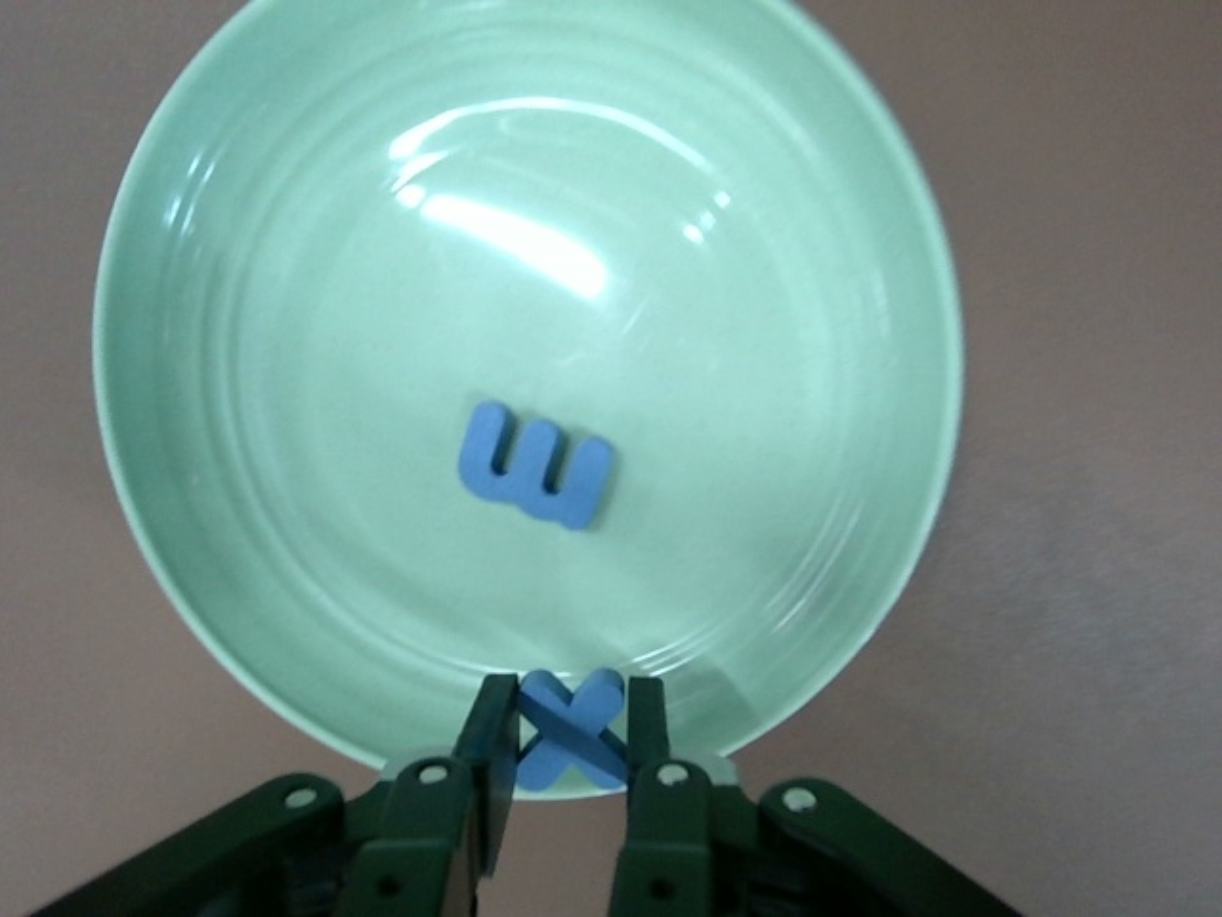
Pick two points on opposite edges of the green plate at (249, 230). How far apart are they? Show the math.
True span ≈ 19.7 cm
Edges: (96, 383), (961, 383)
Span in pixels = 961 − 96 = 865 px
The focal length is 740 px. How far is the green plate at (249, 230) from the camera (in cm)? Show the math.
Distance from the camera = focal length × true span ÷ span in pixels = 740 × 19.7 ÷ 865 = 16.9 cm
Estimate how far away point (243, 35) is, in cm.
16.0
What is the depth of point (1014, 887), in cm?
20.1
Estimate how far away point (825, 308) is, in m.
0.173
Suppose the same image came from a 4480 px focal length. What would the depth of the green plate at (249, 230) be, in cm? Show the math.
Distance from the camera = focal length × true span ÷ span in pixels = 4480 × 19.7 ÷ 865 = 102.0 cm
